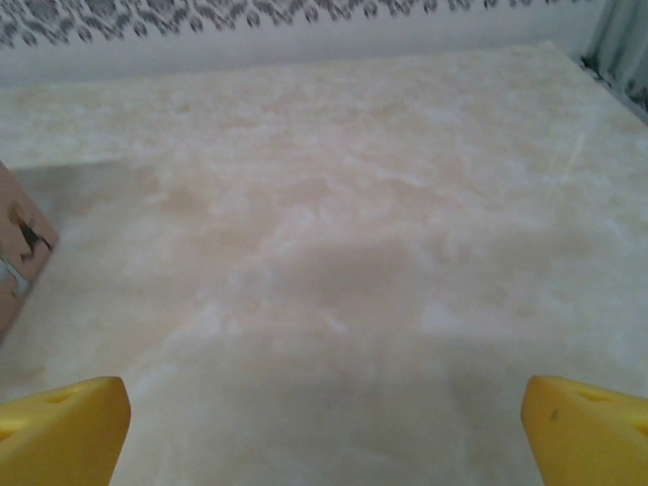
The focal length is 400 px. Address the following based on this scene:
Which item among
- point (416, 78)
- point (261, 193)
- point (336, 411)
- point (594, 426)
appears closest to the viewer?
point (594, 426)

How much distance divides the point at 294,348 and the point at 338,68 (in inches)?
12.46

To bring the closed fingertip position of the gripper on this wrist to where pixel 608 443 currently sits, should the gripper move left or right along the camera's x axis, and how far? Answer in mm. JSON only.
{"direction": "right", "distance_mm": 48}

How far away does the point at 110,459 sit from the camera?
0.087 m

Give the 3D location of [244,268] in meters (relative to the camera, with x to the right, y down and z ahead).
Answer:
(-0.045, 0.012, 0.224)

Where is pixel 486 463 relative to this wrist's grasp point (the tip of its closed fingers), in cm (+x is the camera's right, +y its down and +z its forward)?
(6.0, 4.5, 5.4)

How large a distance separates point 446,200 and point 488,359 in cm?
11.0

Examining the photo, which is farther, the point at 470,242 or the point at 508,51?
the point at 508,51

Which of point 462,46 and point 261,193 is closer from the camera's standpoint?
point 261,193

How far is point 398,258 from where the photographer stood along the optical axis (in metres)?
0.221

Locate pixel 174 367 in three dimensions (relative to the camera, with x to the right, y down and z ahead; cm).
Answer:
(-6.9, 5.6, 18.4)

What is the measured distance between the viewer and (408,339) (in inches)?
7.29

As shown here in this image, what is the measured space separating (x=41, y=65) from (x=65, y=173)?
220mm

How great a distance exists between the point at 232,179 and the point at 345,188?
3.22 inches

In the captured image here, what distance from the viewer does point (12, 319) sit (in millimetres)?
208

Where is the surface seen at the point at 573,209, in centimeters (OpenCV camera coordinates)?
(15.0, -2.3, 23.8)

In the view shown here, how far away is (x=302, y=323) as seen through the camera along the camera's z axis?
19.6cm

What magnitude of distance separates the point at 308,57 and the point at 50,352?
1.217 ft

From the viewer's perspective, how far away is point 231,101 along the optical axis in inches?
14.49

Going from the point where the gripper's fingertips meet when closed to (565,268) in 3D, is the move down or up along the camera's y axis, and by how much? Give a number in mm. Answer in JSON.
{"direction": "up", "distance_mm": 24}

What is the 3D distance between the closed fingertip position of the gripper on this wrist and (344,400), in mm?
80

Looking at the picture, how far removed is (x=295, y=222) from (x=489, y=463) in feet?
0.526

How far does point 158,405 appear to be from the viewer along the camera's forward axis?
0.563 ft

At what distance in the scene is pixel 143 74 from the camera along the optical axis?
44.1 cm

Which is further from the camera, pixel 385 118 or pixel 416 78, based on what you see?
pixel 416 78

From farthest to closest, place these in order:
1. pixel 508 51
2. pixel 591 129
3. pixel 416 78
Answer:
pixel 508 51
pixel 416 78
pixel 591 129

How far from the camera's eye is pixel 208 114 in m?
0.354
